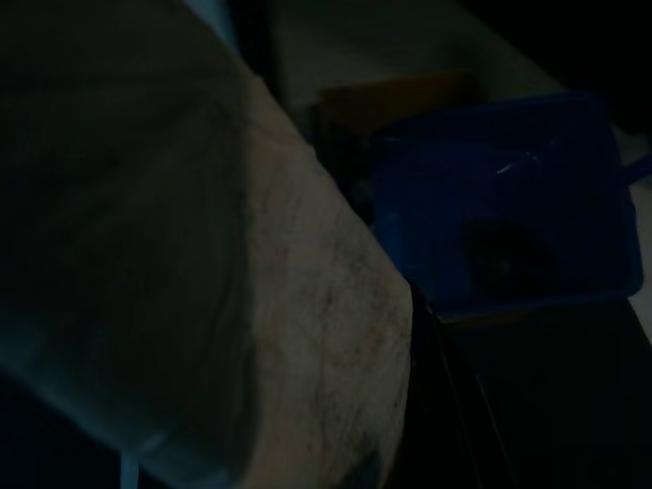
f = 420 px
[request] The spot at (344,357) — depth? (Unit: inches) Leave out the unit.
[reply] 2.8
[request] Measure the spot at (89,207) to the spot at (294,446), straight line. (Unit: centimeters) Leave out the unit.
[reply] 5.1
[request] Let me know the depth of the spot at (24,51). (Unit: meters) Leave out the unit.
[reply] 0.067
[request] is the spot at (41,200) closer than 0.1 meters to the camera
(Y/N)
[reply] Y
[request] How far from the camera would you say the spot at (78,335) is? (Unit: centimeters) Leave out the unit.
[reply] 6.3
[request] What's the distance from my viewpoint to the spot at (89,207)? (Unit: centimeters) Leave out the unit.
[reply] 6.7
